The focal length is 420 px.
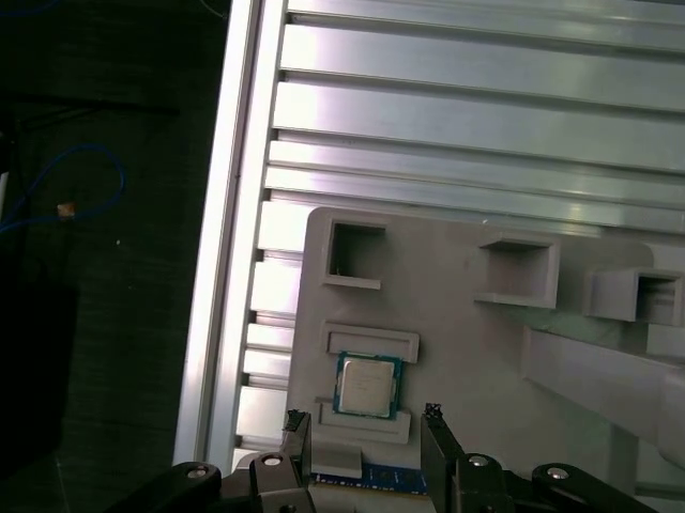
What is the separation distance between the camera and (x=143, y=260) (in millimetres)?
1132

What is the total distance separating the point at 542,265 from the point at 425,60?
15.2 cm

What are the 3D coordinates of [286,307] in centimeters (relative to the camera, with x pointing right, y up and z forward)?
(-3.6, -2.9, 27.2)

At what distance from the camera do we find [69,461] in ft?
3.628

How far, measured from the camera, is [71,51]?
116.3 cm

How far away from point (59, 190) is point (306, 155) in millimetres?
1154

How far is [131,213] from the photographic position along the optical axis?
3.737 ft

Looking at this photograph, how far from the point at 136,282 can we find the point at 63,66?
639mm

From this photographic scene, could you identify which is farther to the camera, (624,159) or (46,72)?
(46,72)

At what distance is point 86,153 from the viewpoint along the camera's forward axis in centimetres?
114.9

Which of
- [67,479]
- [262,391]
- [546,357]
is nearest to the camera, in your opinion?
[546,357]

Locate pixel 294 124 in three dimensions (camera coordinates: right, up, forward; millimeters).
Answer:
(-32, 90, 277)

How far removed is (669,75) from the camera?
0.273 metres

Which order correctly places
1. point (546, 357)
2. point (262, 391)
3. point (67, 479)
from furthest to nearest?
point (67, 479) → point (262, 391) → point (546, 357)

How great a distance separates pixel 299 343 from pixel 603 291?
184 mm

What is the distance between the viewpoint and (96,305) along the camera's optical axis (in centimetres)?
112.6

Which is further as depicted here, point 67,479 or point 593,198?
point 67,479

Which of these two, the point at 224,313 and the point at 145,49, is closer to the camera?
the point at 224,313

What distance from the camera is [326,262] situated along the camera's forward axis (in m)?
0.226

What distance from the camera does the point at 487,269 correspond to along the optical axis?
0.862 ft

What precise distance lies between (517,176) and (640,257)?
0.091m

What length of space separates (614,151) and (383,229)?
0.549 feet

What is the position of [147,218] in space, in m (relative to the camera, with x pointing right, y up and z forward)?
(-0.529, 0.117, 1.138)
